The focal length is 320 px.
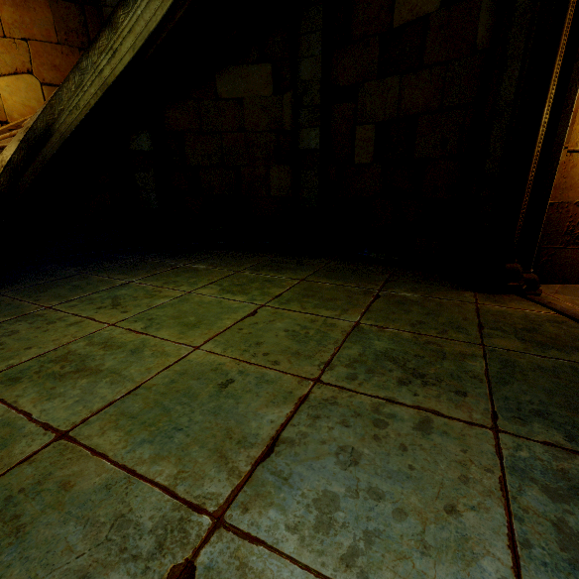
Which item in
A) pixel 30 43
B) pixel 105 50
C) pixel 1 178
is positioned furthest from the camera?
pixel 30 43

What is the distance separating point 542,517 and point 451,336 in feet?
5.68

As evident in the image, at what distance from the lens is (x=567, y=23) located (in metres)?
3.28

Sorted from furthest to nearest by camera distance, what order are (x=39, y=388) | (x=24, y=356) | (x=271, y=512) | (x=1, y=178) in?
1. (x=1, y=178)
2. (x=24, y=356)
3. (x=39, y=388)
4. (x=271, y=512)

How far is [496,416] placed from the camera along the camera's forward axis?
1915mm

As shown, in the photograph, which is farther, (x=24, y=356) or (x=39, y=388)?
(x=24, y=356)

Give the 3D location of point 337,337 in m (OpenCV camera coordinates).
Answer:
(0.44, 0.45, 2.93)

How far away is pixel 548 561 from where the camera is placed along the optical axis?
1170 mm

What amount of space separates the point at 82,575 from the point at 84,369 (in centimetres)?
162

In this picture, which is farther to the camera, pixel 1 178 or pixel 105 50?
pixel 105 50

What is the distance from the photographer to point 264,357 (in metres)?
2.60

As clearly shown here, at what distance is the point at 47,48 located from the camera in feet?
17.9

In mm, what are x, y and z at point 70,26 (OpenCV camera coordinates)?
(-3711, -4457, 5541)

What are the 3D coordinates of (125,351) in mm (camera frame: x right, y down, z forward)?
(-1413, 536, 2718)

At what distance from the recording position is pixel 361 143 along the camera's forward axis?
19.1 ft

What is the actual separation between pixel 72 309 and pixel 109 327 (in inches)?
32.8

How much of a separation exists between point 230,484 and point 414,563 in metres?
0.83

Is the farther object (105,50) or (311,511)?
(105,50)

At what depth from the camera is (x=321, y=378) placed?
2.32 m

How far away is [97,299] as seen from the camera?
12.9 feet

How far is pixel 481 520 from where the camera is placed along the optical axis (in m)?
1.32

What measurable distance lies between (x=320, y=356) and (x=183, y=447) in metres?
1.27

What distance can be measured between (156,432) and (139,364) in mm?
853
